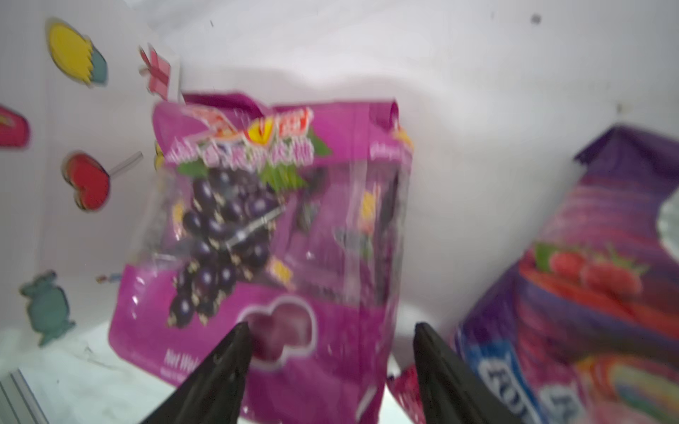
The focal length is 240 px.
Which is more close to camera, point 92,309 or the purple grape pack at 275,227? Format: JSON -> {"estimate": "purple grape pack at 275,227"}
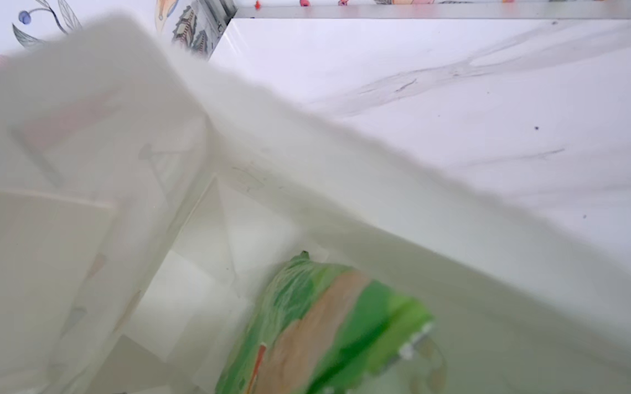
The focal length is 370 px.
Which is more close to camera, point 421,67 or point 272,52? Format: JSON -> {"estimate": "point 421,67"}
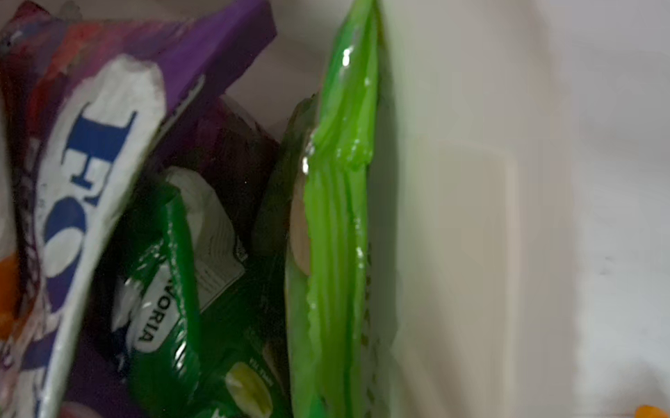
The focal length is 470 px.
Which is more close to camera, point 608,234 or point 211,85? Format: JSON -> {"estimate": "point 211,85"}
